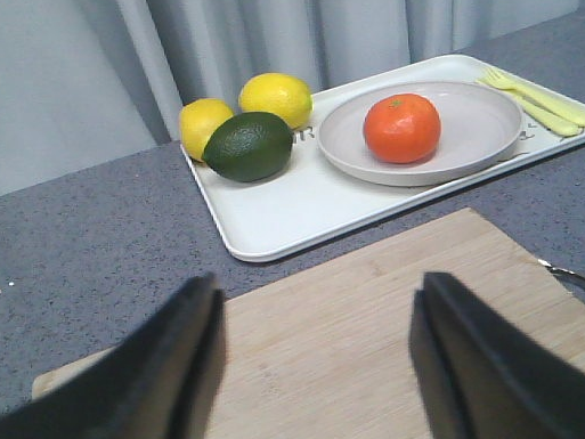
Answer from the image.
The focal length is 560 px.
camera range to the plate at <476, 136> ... 545 mm
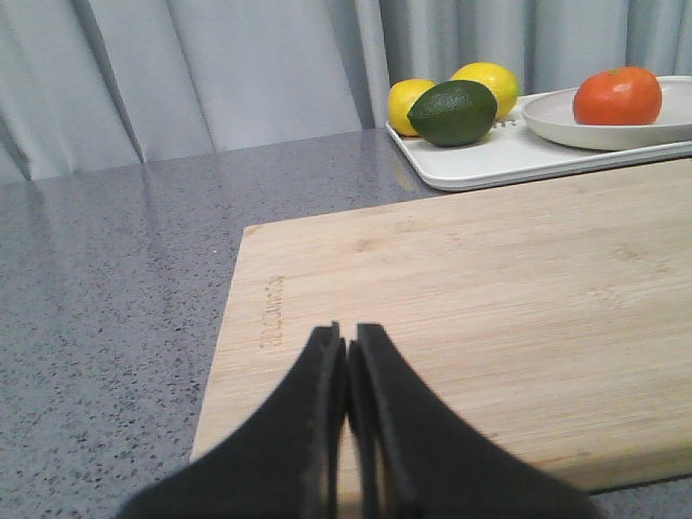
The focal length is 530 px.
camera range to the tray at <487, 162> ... 480 mm
